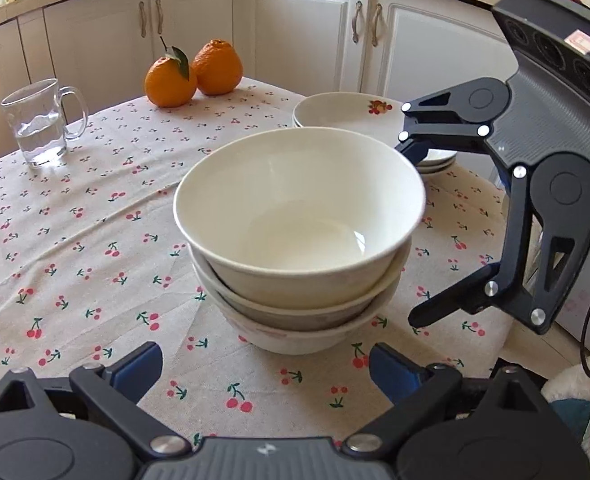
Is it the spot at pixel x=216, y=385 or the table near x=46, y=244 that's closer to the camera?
The spot at pixel x=216, y=385.
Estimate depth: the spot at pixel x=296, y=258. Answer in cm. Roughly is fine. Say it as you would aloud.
Eighteen centimetres.
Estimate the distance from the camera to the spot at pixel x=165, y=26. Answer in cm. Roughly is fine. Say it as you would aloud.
One hundred centimetres.
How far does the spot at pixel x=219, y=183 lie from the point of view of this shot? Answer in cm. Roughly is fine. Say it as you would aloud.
Eighteen centimetres.
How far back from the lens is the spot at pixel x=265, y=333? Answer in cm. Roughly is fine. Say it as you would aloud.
Fourteen centimetres.
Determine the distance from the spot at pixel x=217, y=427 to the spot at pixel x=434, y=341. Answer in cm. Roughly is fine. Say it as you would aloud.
Fourteen centimetres.
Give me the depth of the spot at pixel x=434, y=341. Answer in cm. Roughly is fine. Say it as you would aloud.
Twenty centimetres.
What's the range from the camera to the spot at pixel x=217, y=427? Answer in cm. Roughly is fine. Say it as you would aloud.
Fifteen centimetres.
